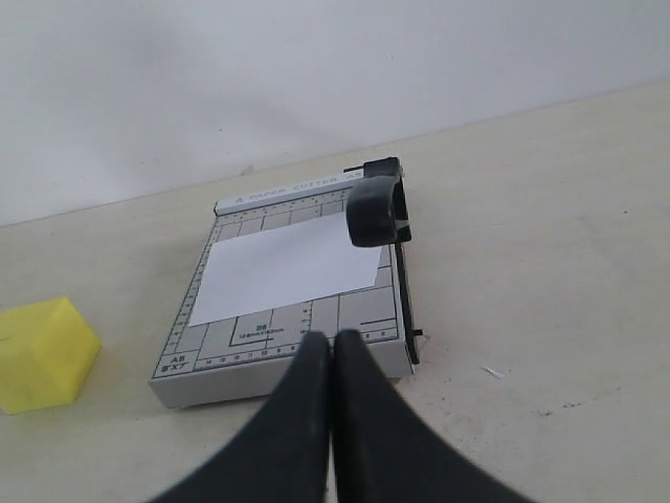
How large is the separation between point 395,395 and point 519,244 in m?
0.368

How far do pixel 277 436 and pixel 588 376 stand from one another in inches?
11.59

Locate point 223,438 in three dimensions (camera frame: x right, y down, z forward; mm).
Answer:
(-74, 141, 349)

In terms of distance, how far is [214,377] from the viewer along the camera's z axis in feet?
1.159

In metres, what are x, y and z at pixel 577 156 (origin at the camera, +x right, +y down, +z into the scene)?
(0.239, -0.071, 0.510)

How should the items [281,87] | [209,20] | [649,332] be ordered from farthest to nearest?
[281,87]
[209,20]
[649,332]

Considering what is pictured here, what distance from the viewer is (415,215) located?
50.4 cm

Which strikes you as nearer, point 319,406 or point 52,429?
point 319,406

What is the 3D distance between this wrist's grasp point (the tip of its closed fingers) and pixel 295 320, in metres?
0.251

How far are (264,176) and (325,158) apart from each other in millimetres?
82

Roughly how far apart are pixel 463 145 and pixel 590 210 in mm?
187

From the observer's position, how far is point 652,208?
0.419m

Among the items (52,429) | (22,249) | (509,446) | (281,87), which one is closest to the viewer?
(509,446)

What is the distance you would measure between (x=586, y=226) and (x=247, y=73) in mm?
391

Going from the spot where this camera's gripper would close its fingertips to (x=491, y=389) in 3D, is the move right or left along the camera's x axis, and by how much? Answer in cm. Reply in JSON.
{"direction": "right", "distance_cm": 9.9}

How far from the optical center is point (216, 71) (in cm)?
59.5

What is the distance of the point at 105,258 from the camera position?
1.982ft

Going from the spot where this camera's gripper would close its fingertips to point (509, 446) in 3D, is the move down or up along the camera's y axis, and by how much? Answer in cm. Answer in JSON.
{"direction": "down", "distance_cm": 9.0}

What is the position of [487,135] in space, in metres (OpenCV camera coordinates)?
(0.177, -0.107, 0.595)

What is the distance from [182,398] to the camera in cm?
36.7

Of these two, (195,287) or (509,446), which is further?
(195,287)

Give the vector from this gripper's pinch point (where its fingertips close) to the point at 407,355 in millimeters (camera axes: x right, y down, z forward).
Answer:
(48, 49, 211)

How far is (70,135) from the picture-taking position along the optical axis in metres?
0.657

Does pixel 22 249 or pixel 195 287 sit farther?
pixel 22 249

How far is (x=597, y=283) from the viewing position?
37.1 cm

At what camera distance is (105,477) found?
0.351 meters

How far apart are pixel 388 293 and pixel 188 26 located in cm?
38.8
